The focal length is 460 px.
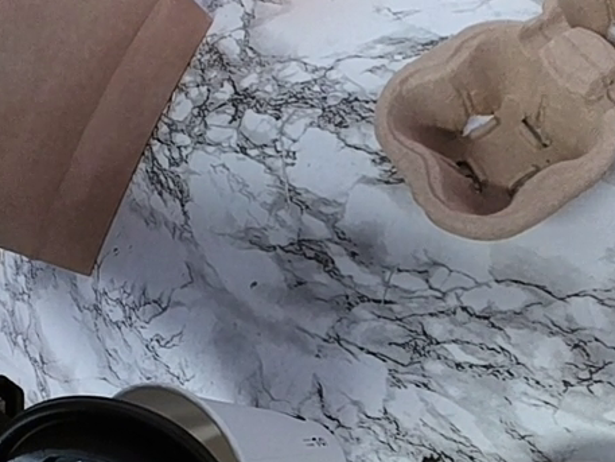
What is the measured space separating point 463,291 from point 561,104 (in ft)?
0.346

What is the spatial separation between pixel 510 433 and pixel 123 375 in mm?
262

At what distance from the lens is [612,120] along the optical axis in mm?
168

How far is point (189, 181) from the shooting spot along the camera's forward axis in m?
0.341

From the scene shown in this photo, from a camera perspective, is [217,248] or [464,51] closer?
[464,51]

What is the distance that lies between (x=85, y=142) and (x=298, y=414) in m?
0.257

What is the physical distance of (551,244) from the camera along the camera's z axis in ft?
0.690

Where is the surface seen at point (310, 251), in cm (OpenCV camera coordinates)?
(0.2, 1.2, 27.3)

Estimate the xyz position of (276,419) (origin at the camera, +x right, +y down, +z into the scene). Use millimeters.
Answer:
(-13, 81, 189)

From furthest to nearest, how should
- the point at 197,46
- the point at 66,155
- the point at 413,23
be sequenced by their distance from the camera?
1. the point at 197,46
2. the point at 66,155
3. the point at 413,23

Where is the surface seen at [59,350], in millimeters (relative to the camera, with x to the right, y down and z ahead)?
(-217, 102, 357)

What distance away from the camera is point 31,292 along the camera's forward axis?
40.7 cm

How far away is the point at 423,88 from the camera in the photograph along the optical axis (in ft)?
0.737

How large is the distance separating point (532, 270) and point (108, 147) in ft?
1.044

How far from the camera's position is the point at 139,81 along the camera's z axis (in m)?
0.358

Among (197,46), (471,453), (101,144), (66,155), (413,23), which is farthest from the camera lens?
(197,46)

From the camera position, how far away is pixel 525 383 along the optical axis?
195mm

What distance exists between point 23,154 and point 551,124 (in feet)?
1.103

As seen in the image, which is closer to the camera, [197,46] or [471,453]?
[471,453]

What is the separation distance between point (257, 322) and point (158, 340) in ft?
0.275

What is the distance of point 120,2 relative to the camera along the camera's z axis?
316 millimetres

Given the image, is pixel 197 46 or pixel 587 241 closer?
pixel 587 241

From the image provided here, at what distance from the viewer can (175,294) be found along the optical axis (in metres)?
0.311
